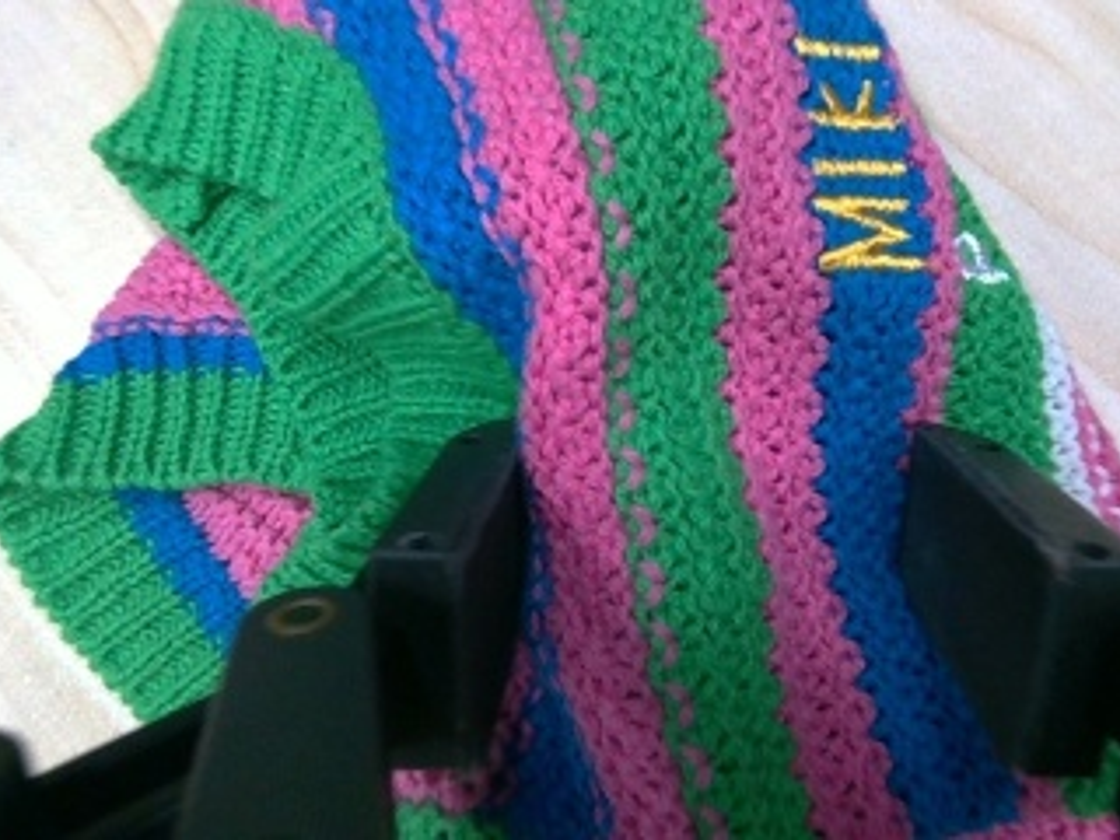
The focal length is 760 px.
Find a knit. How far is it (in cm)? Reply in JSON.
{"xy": [596, 218], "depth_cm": 8.2}
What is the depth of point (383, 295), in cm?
8.7
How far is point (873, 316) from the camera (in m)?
0.087
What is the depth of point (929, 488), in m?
0.083
